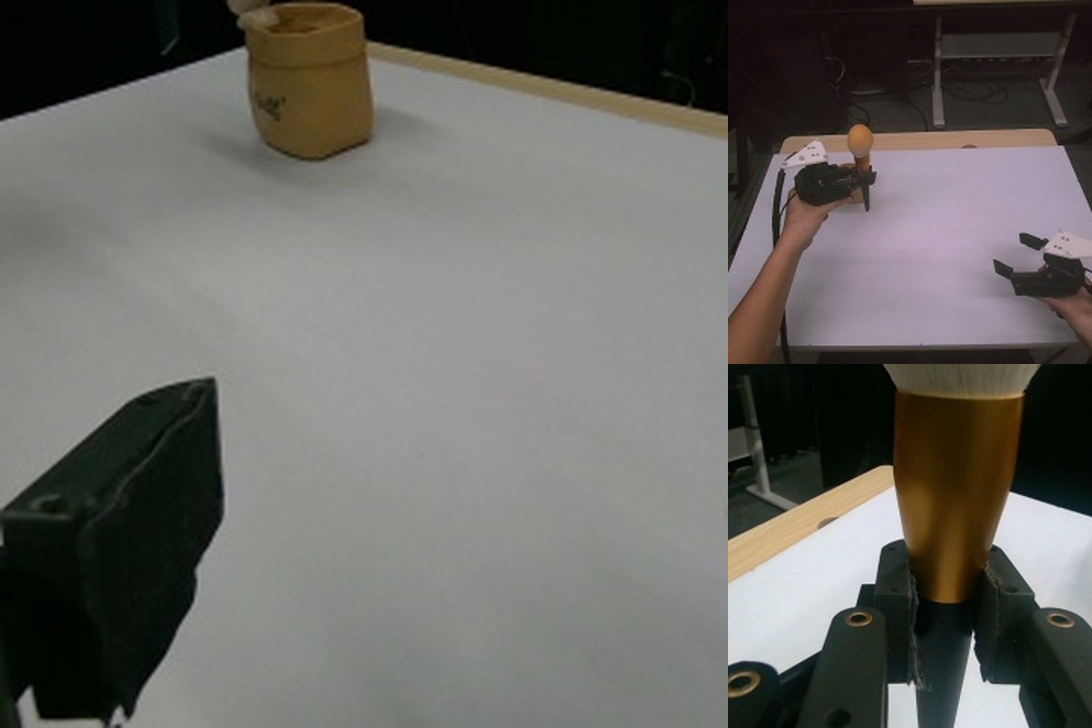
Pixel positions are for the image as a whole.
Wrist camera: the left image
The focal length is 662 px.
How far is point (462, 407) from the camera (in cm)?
24.3
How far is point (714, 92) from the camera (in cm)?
160.0
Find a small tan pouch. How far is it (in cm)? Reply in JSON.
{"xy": [310, 80], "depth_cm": 39.3}
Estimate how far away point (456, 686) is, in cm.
16.7
